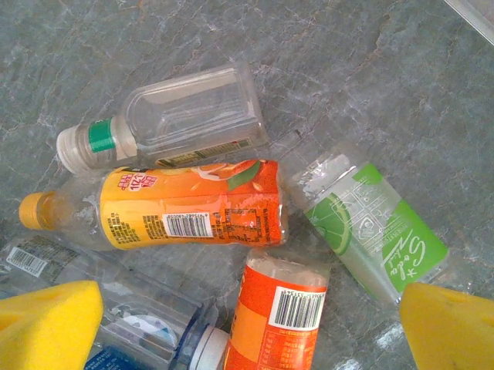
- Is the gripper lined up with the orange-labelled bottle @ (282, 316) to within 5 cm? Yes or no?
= no
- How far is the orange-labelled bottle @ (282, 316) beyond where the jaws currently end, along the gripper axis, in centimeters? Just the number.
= 6
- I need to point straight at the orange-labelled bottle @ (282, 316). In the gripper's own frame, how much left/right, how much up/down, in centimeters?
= right by 2 / down by 8
